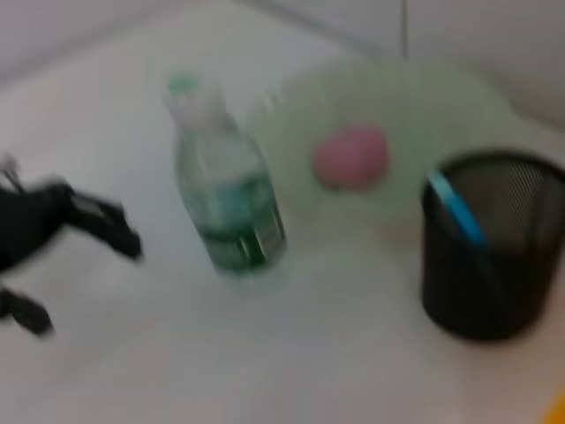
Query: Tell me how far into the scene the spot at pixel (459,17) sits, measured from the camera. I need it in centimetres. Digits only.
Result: 49.9
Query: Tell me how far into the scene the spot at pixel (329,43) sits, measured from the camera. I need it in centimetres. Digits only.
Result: 70.8
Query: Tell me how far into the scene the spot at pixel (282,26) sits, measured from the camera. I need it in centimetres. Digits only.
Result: 78.0
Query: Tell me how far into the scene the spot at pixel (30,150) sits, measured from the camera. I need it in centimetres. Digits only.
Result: 66.3
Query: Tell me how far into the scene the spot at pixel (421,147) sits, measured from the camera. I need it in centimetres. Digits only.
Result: 50.3
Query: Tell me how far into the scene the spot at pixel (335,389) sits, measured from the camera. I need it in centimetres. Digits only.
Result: 35.3
